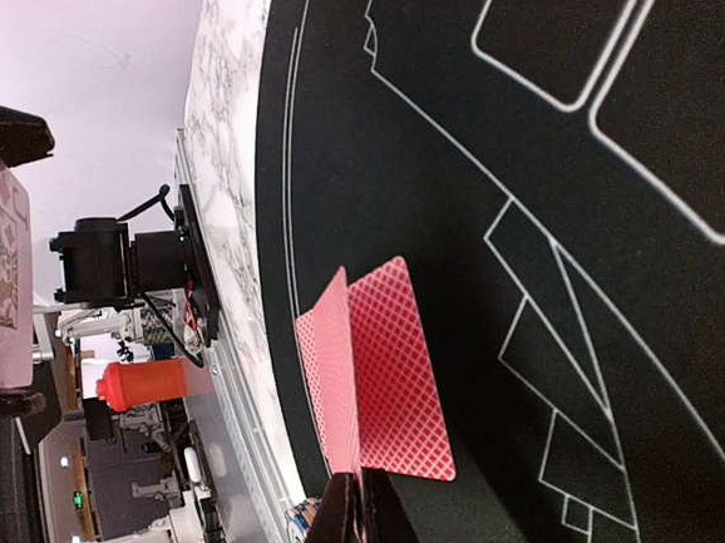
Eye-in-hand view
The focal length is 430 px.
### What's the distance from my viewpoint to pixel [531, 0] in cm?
7.0 cm

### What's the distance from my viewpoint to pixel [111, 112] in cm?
48.5 cm

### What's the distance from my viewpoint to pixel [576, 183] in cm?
6.9 cm

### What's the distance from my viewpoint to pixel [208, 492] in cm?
64.9 cm

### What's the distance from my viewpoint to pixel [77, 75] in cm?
42.6 cm

